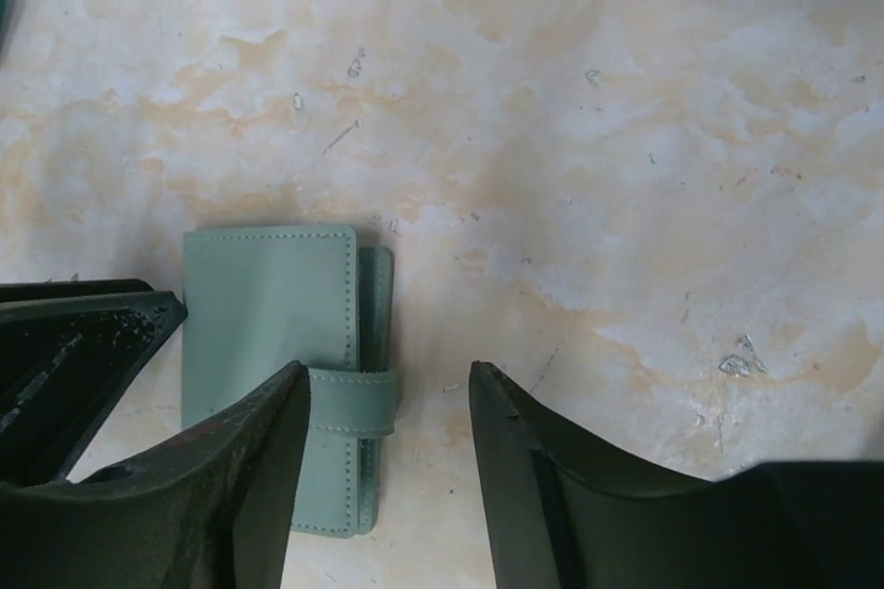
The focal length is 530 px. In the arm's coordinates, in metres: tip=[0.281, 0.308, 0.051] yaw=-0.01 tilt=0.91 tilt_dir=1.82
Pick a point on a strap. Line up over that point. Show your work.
Strap: at (352, 395)
Going straight down, the gripper lands at: (426, 356)
Gap right in the picture ~ -0.018 m
Gap up in the picture ~ -0.011 m
Picture right, in the arm's axes = (cos(yaw), sin(yaw)) = (cos(-0.01), sin(-0.01)) = (1.000, -0.010)
Picture up, in the arm's axes = (-sin(yaw), cos(yaw)) = (0.010, 1.000)
Move = gap right * picture right + gap up * picture up = -0.018 * (1.000, -0.010) + (-0.011) * (0.010, 1.000) = (-0.018, -0.011) m
New position = tip + move = (0.281, 0.308) + (-0.018, -0.011) = (0.263, 0.297) m
Length of the move = sqrt((-0.018)**2 + (-0.011)**2) = 0.021 m
Lined up already (within 0.02 m)? 0.021 >= 0.02, so no
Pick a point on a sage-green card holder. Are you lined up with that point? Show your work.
Sage-green card holder: at (287, 288)
Going straight down, the gripper lands at: (426, 356)
Gap right in the picture ~ -0.045 m
Gap up in the picture ~ 0.023 m
Picture right, in the arm's axes = (cos(yaw), sin(yaw)) = (cos(-0.01), sin(-0.01)) = (1.000, -0.010)
Picture up, in the arm's axes = (-sin(yaw), cos(yaw)) = (0.010, 1.000)
Move = gap right * picture right + gap up * picture up = -0.045 * (1.000, -0.010) + 0.023 * (0.010, 1.000) = (-0.045, 0.023) m
New position = tip + move = (0.281, 0.308) + (-0.045, 0.023) = (0.236, 0.331) m
Length of the move = sqrt((-0.045)**2 + 0.023**2) = 0.051 m
Lined up (within 0.02 m)? 0.051 >= 0.02, so no
